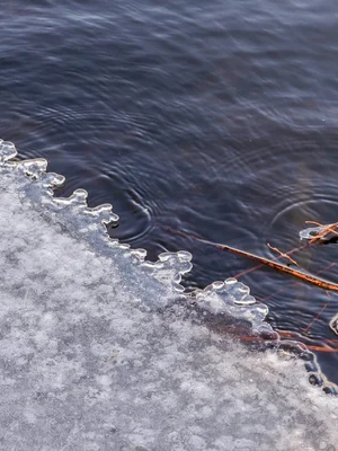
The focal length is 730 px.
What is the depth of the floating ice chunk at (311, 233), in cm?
395.9
